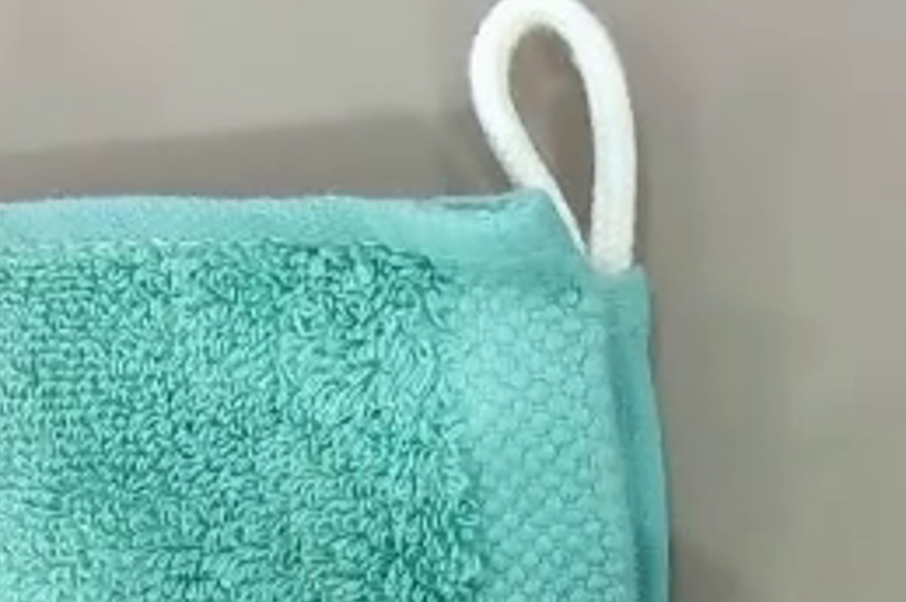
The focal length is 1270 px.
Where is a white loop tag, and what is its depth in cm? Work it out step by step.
Location: (529, 8)
Opposite edges: (494, 156), (630, 110)
Apparent size = sqrt((630 - 494)**2 + (156 - 110)**2) = 144 px
True size ~ 1.7 cm
Distance from the camera = focal length * true size / apparent size = 1270 * 1.7 / 144 = 15.0 cm
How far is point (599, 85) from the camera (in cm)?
14.3
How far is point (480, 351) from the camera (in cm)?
14.3
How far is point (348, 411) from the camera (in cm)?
14.7
